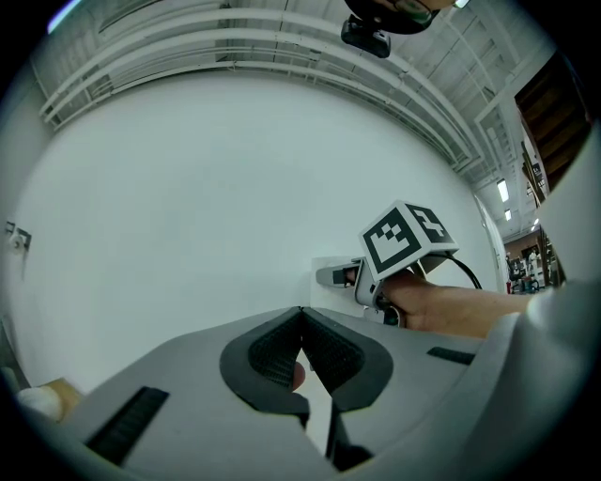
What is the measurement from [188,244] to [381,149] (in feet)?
3.198

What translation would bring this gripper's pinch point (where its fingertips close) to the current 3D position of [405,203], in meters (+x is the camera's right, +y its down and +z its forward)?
(0.094, -0.089, 0.007)

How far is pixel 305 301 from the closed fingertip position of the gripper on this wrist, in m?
0.221

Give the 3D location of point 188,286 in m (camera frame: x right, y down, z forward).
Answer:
(-0.248, 0.103, 0.259)

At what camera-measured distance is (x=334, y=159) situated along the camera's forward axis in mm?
507

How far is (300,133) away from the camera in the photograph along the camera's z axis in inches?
20.17

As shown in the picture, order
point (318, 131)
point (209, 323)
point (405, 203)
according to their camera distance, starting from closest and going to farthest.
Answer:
1. point (405, 203)
2. point (209, 323)
3. point (318, 131)

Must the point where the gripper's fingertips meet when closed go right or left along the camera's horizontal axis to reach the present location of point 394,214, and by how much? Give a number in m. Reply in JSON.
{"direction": "right", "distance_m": 0.083}

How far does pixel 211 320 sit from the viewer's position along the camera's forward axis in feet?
0.823

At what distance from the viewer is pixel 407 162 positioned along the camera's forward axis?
72.5cm

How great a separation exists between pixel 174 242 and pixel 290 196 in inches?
12.92

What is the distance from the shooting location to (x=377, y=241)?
13.2 centimetres

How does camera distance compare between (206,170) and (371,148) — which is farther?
(371,148)

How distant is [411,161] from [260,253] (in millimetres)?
1136

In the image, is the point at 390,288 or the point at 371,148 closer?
the point at 390,288

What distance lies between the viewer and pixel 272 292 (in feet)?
0.995

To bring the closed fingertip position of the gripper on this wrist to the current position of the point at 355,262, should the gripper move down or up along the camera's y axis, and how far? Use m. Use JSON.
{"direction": "up", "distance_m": 0.025}

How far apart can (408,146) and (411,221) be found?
4.326ft

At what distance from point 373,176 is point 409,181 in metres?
0.311

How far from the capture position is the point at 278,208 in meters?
0.373

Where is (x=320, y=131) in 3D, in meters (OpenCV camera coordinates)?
(0.096, -0.504, 0.559)

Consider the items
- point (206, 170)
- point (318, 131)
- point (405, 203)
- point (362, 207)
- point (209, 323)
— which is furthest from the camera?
point (318, 131)

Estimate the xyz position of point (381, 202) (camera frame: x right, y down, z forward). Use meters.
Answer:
(0.317, -0.145, 0.497)

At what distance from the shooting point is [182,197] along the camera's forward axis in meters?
0.314

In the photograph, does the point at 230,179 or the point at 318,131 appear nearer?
the point at 230,179

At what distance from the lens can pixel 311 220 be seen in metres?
0.387

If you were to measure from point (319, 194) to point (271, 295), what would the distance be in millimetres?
316
